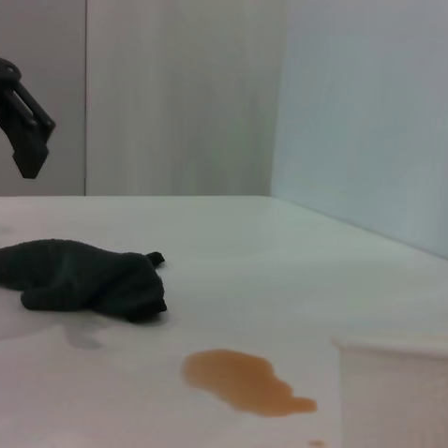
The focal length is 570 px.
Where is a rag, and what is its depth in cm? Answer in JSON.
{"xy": [81, 276], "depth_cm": 35.9}
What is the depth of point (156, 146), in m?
1.456
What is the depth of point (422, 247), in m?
0.638
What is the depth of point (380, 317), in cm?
42.1
